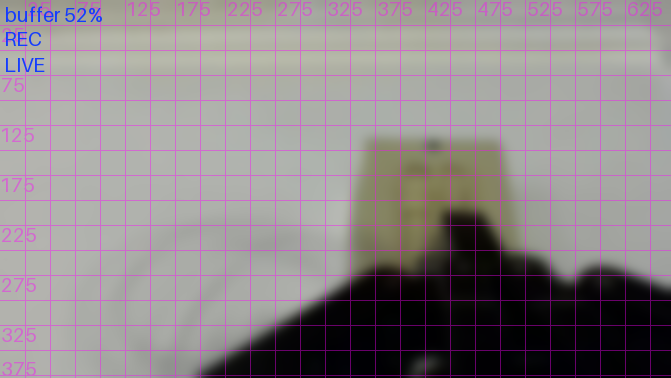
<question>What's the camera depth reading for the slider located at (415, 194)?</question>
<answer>0.208 metres.</answer>
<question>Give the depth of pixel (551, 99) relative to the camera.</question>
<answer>0.317 metres.</answer>
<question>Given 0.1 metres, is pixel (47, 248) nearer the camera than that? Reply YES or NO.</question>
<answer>NO.</answer>
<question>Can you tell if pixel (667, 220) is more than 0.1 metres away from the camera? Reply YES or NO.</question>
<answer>YES.</answer>
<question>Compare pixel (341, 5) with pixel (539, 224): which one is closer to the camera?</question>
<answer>Pixel (539, 224).</answer>
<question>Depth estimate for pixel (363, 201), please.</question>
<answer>0.213 metres.</answer>
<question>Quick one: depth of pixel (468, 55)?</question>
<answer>0.357 metres.</answer>
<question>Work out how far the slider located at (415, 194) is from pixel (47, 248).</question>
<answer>0.200 metres.</answer>
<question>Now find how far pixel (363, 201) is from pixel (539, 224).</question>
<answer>0.102 metres.</answer>
